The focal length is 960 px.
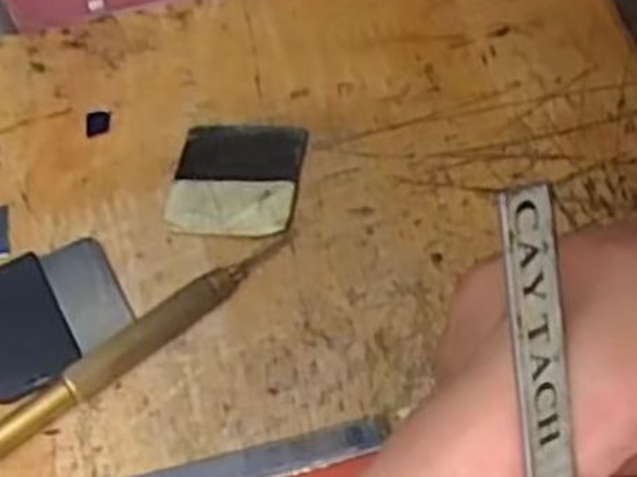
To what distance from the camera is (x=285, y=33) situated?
309 millimetres

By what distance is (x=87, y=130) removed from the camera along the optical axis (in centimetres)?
29.3

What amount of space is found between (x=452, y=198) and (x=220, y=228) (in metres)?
0.064

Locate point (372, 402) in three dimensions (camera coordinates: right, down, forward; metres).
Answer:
(0.013, 0.041, 0.233)

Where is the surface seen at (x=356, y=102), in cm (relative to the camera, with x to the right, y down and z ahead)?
(1.1, -4.0, 29.1)

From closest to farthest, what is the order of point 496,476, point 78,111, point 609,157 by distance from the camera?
point 496,476 < point 609,157 < point 78,111

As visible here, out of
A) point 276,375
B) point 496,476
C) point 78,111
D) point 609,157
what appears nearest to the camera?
point 496,476

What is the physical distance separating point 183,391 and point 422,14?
144 mm

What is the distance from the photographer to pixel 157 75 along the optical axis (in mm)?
304

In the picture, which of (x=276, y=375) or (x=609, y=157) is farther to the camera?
(x=609, y=157)

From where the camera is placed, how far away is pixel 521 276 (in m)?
0.125

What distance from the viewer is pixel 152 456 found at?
0.752 feet

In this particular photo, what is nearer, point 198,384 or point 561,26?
point 198,384

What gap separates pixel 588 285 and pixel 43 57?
0.224 meters

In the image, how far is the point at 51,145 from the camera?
29.0 centimetres

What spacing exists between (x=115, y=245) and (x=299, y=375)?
6.7 cm

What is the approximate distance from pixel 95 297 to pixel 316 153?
75 millimetres

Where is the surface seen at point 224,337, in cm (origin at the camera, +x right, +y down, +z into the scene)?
(-2.4, 2.6, 24.7)

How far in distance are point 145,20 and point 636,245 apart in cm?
21.5

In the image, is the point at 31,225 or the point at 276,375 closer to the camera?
the point at 276,375

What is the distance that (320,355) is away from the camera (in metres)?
0.242

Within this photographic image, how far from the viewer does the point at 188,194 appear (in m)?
0.273

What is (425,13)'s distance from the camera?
0.309 metres
